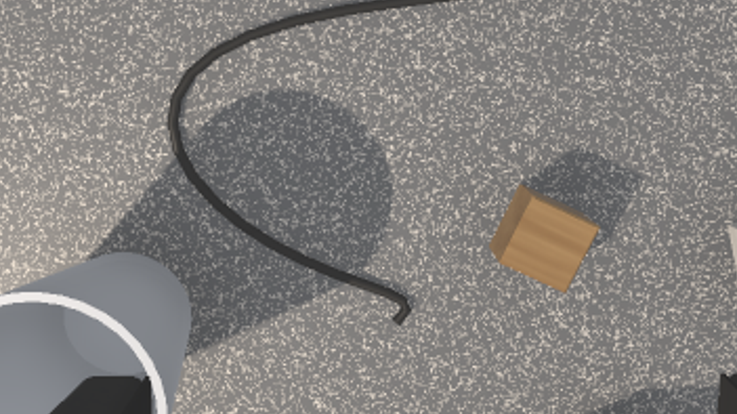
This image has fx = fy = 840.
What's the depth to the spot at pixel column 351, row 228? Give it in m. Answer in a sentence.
In this image, the depth of the spot at pixel column 351, row 228 is roughly 0.35 meters.
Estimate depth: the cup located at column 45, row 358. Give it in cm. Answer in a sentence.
The distance from the camera to the cup located at column 45, row 358 is 34 centimeters.
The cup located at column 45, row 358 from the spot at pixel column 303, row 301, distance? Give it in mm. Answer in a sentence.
The cup located at column 45, row 358 and the spot at pixel column 303, row 301 are 104 millimeters apart.
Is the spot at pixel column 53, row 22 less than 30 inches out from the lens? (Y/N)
Y
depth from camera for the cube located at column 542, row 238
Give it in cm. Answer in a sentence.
The range from the camera to the cube located at column 542, row 238 is 32 centimeters.
